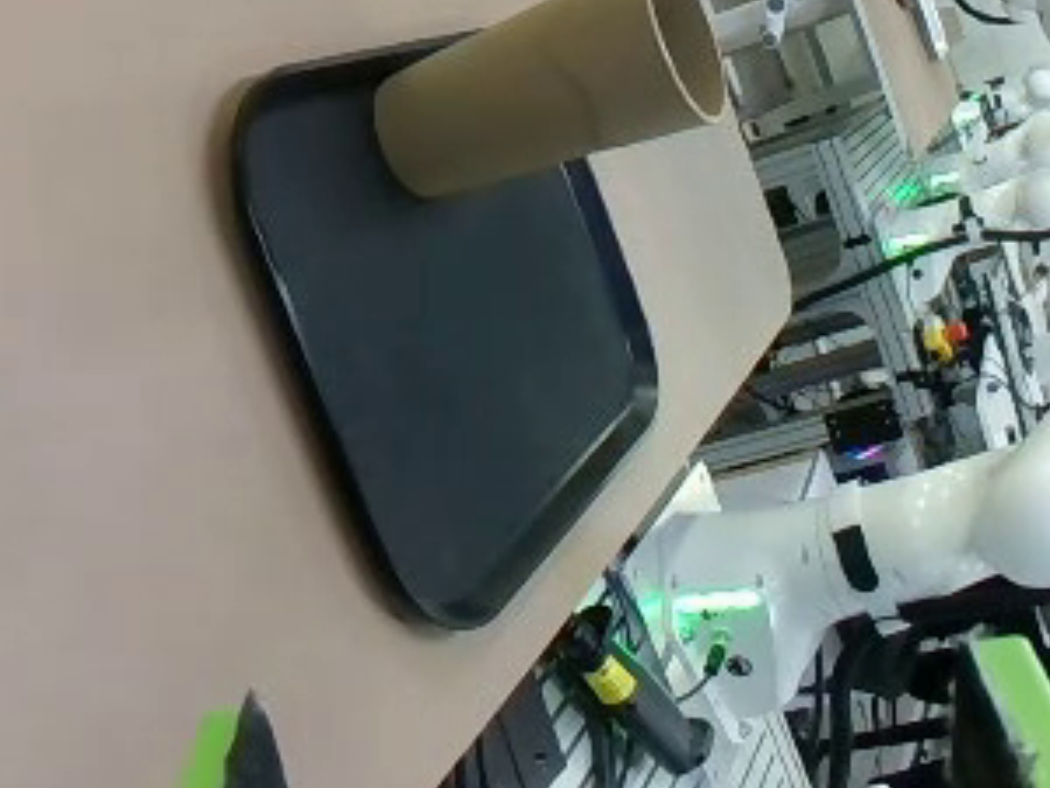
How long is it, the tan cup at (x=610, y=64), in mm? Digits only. 169
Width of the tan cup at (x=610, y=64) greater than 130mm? No.
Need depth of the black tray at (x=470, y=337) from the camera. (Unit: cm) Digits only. 64.2
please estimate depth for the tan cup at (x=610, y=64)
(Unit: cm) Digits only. 55.0
